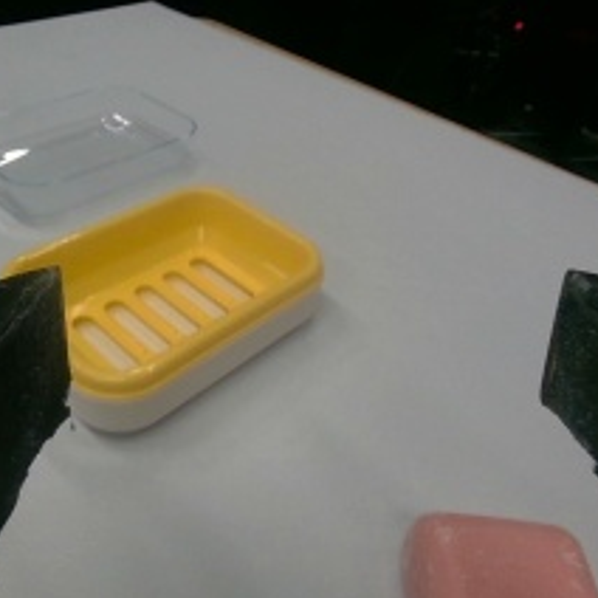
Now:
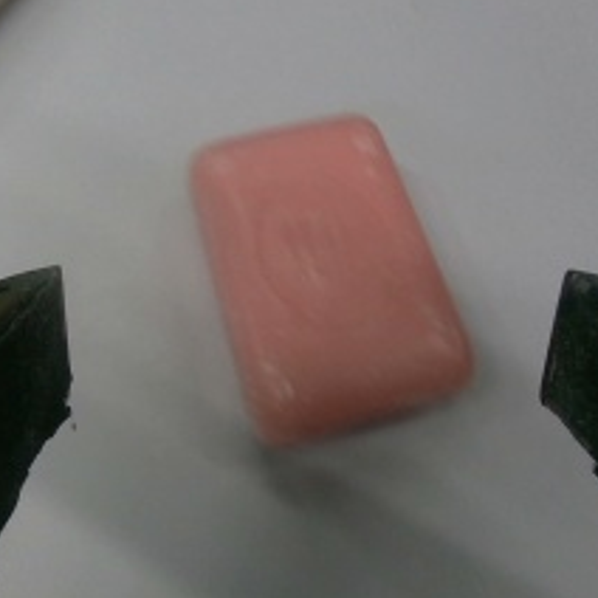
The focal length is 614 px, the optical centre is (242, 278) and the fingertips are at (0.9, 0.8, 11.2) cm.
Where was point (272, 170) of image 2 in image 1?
[487, 552]
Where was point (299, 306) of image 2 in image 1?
out of view
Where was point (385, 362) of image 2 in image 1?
out of view
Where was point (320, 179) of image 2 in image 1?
[529, 574]
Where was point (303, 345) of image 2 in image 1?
out of view
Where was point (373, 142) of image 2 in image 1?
[576, 556]
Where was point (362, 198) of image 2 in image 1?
out of view
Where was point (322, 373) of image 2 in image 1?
out of view
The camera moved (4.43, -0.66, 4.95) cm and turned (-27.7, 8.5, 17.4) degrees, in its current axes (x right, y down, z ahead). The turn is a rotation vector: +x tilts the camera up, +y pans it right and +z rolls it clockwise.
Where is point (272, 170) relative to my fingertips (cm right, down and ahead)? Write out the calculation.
Match in image 1: (487, 552)
Lens distortion: small
With the camera's turn undone = (487, 552) rotated by (27.7, -8.5, -17.4) degrees = (395, 175)
Disparity in x = 395 - 272 = 123 px
Pixels from centre = 395 - 242 = 153 px
Depth = (focal length * move right - pixels from centre * move ahead) / disparity = (614 * 4.43 - 153 * 4.95) / 123 = (2720.02 - 757.35) / 123 = 1962.67 / 123 = 16.0 cm
Right of the camera = (x - centre x) * depth / focal length = (272 - 242) * 16.0 / 614 = 0.8 cm
Down from the camera = (y - centre y) * depth / focal length = (170 - 278) * 16.0 / 614 = -2.8 cm
Offset = (right, down, depth) - fingertips = (0.8, -2.8, 16.0) - (0.9, 0.8, 11.2) = (-0.1, -3.6, 4.8) cm
Is that point where the fingertips would close? no
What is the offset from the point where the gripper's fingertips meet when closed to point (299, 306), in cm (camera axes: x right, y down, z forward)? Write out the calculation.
Match in image 1: out of view, so can't triangulate
Depth by eye ~ 14.0 cm
Right of the camera = (x - centre x) * depth / focal length = (299 - 242) * 14.0 / 614 = 1.3 cm
Down from the camera = (y - centre y) * depth / focal length = (306 - 278) * 14.0 / 614 = 0.6 cm
Offset = (right, down, depth) - fingertips = (1.3, 0.6, 14.0) - (0.9, 0.8, 11.2) = (0.4, -0.2, 2.8) cm
Is that point where the fingertips would close? no
